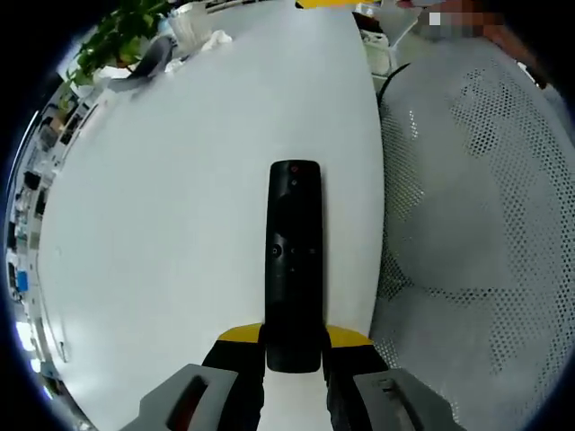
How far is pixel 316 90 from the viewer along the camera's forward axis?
17.3 centimetres

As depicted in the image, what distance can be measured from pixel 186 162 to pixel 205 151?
0.02m

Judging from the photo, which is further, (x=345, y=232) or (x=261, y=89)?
(x=261, y=89)

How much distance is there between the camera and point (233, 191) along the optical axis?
15.0 cm

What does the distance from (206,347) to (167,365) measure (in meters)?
0.06

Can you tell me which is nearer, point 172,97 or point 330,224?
point 330,224

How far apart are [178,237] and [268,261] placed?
9.4cm

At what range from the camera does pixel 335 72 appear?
7.15 inches

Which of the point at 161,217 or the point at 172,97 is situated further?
the point at 172,97

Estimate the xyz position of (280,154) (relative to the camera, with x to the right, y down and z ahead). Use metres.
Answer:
(-0.014, -0.065, 0.155)

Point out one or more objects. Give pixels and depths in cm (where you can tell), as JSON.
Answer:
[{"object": "long black remote control", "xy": [293, 261], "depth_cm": 10.9}, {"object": "grey mesh chair", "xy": [485, 224]}, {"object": "white table", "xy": [162, 224], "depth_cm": 14.7}]

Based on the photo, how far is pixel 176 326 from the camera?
12.7 centimetres

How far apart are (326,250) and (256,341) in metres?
0.08

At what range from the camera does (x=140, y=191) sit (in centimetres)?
15.6

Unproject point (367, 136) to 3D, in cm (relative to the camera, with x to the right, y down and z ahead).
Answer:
(6.7, -8.9, 15.6)

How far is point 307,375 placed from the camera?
0.12 meters

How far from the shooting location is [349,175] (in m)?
0.15

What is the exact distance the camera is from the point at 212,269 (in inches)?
5.40
